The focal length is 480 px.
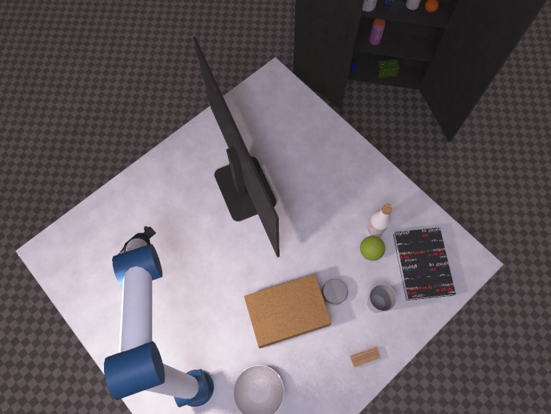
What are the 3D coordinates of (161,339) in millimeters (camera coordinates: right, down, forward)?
(-370, 428, 1546)

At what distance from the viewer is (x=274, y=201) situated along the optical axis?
5.576 feet

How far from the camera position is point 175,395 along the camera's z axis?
1.172 m

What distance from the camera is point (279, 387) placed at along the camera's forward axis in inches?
57.71

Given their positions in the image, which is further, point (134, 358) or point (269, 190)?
point (269, 190)

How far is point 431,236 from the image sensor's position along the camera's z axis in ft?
5.337

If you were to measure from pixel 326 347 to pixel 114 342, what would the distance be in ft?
2.243

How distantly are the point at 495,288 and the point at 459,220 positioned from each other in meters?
0.391

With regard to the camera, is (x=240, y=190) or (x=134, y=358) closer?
(x=134, y=358)

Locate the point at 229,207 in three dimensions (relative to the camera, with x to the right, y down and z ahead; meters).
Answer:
(-0.163, 0.000, 1.695)

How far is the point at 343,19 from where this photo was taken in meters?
2.214

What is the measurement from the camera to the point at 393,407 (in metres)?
2.249

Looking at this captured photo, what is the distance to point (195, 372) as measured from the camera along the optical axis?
4.521 feet

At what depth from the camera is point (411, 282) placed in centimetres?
157.2

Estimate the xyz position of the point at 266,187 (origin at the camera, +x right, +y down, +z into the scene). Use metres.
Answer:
(-0.032, -0.072, 1.720)

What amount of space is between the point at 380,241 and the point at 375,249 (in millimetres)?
36

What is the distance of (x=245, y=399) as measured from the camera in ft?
4.823

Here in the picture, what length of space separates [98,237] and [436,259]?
3.815ft

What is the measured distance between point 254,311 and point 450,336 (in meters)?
1.305

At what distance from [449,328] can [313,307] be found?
1.185 meters
